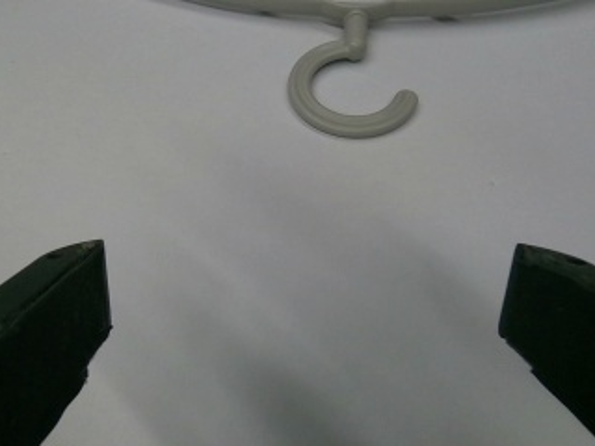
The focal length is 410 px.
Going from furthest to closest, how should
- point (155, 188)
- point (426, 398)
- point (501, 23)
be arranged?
point (501, 23) → point (155, 188) → point (426, 398)

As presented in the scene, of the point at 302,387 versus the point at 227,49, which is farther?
the point at 227,49

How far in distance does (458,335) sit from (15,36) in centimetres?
28.9

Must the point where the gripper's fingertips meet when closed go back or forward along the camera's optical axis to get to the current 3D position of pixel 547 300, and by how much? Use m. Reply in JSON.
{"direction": "back", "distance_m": 0.030}

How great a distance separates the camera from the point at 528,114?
0.203m

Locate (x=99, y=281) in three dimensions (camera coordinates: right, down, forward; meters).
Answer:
(-0.042, 0.012, 0.082)

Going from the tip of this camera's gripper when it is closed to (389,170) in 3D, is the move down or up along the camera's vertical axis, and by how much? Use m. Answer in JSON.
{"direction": "up", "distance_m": 0.030}

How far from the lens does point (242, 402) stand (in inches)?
5.16

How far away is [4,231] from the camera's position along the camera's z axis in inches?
6.35

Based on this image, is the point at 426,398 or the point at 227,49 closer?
the point at 426,398

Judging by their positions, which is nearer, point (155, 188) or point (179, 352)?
point (179, 352)

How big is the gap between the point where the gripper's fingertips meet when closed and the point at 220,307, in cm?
5.1

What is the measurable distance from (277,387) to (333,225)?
0.218 ft

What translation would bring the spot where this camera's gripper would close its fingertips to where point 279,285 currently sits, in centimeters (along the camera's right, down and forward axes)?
(-0.6, 1.7, 4.0)

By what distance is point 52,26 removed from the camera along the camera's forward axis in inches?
9.34

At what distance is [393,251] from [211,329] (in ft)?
0.249

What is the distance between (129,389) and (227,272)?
53 millimetres

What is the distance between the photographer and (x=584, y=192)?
0.179m

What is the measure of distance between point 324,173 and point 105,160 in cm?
10.2

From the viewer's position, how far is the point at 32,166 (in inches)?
7.10

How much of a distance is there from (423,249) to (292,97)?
0.321 ft

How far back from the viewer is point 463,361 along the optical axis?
0.462ft

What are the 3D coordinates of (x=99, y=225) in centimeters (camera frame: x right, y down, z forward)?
(-8.4, 0.1, 16.4)

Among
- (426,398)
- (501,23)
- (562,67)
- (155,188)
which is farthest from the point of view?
(501,23)

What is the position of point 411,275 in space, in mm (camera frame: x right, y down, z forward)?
(43, 20, 157)

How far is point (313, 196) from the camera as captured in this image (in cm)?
17.5

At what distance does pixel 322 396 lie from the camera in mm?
133
